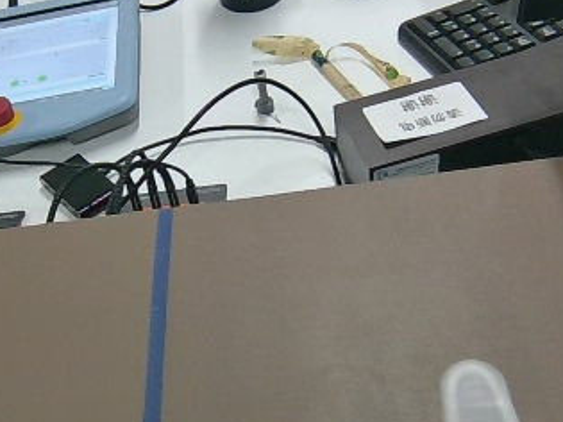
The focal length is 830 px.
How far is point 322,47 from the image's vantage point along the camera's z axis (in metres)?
0.825

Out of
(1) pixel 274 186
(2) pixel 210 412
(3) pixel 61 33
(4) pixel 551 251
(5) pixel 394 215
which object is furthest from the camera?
(3) pixel 61 33

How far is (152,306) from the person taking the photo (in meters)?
0.485

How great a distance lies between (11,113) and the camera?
0.740 metres

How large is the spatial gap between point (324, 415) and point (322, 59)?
45.4 centimetres

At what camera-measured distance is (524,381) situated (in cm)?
42.5

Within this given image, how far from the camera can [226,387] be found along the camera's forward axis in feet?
1.447

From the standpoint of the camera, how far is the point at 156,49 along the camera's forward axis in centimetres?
85.9

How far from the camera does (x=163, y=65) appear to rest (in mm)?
836

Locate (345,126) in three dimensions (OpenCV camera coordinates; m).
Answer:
(0.048, -0.064, 0.639)

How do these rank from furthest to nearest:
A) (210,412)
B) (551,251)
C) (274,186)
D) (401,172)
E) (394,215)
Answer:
(274,186)
(401,172)
(394,215)
(551,251)
(210,412)

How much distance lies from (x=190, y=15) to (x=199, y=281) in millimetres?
478

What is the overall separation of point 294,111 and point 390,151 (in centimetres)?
17.1

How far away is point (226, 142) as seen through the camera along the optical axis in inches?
29.27

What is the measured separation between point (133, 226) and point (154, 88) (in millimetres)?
307

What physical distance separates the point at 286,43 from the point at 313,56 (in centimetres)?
2.8

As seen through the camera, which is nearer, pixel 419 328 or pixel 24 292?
pixel 419 328

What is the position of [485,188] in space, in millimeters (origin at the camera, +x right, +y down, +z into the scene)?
(125, -13, 522)

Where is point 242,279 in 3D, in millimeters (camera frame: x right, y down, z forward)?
(-24, 41, 492)

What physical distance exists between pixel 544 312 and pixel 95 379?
0.813 feet

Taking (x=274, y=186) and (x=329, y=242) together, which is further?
(x=274, y=186)

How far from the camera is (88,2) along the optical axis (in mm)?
882

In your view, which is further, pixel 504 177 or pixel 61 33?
pixel 61 33
